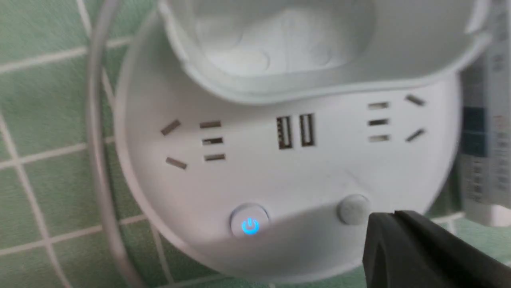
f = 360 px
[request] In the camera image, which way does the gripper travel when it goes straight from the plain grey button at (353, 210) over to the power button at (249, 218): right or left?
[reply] Left
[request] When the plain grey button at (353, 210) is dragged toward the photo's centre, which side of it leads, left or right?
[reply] Left
